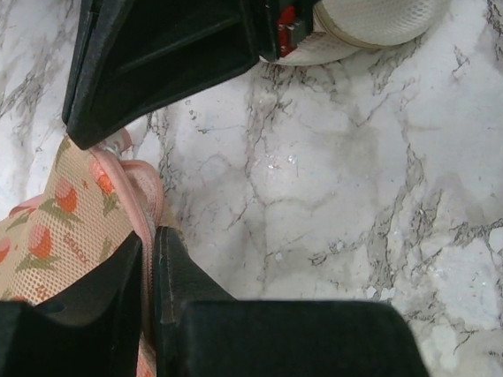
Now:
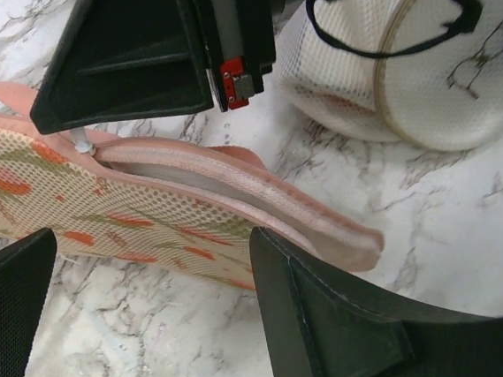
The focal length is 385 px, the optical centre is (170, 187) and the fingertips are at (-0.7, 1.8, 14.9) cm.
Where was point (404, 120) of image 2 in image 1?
[351, 28]
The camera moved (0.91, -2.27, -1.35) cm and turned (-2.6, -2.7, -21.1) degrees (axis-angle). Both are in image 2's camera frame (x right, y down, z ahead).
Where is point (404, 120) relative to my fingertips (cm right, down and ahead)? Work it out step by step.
Same point in image 1: (351, 28)
Lens distortion: small
With the camera's turn undone = (351, 28) rotated by (2.6, 2.7, 21.1) degrees = (427, 86)
Parallax in y = 86 − 120 = -34 px
Pixels from centre = 86 − 187 = -101 px
Depth = (focal length × move down − pixels from centre × move ahead) / parallax = (385 × (-2.27) − (-101) × (-1.35)) / (-34) = (-873.95 − 136.35) / (-34) = -1010.3 / (-34) = 29.7 cm
Right of the camera ≈ 18.3 cm
Down from the camera ≈ -5.3 cm
Offset = (right, down, depth) − fingertips = (18.3, -5.3, 29.7) − (-0.7, 1.8, 14.9) = (19.0, -7.1, 14.8) cm
Between the fingers? no
